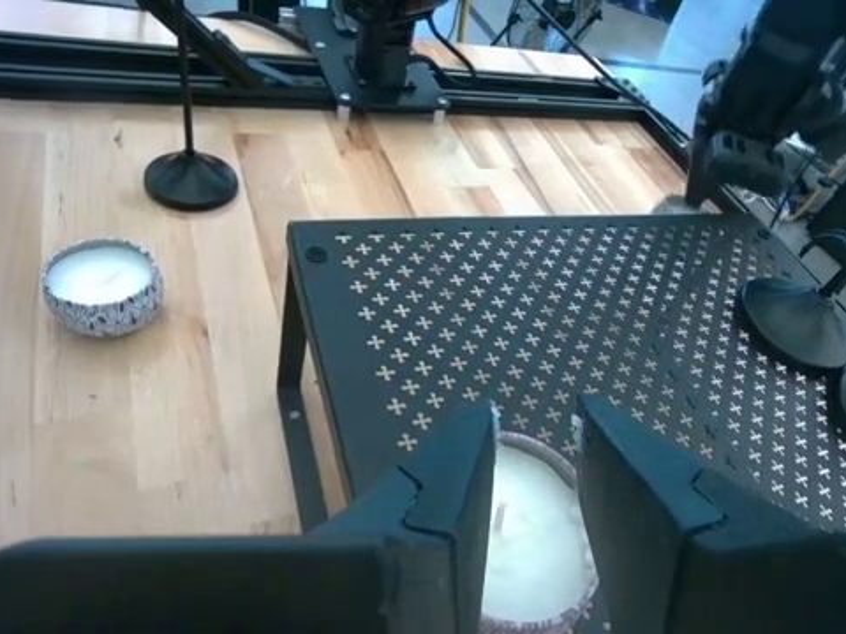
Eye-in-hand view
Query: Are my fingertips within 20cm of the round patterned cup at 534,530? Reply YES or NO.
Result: YES
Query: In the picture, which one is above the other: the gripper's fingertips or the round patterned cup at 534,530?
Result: the gripper's fingertips
